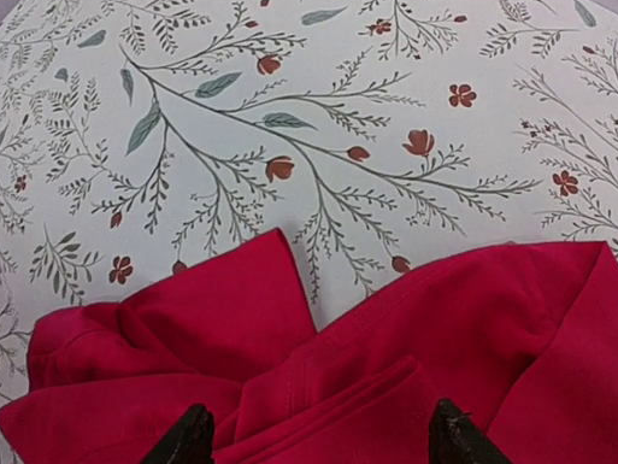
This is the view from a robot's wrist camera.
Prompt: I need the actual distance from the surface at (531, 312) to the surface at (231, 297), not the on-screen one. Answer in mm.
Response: about 136 millimeters

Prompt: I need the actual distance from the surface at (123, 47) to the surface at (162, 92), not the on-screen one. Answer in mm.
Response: about 73 millimeters

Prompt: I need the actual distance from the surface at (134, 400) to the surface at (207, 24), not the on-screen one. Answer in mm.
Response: about 243 millimeters

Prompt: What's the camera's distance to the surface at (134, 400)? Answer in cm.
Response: about 14.9 centimeters

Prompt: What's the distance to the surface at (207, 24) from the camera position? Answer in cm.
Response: about 26.0 centimeters

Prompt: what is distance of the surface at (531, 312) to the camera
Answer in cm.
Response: about 15.3 centimeters

